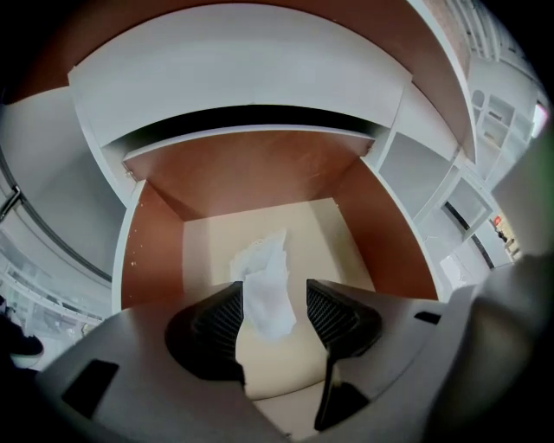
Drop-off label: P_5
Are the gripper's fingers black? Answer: Yes, they are black.
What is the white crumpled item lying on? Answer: It is lying on the pale beige bottom of an open drawer.
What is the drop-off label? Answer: The drop-off label is P_5.
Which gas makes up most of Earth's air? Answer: Nitrogen makes up most of Earth's air.
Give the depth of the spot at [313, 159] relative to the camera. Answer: 14.8 cm or so.
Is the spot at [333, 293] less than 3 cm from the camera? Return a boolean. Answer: false
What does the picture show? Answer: A gripper with two black fingers reaches over an open drawer that has a crumpled white item inside.
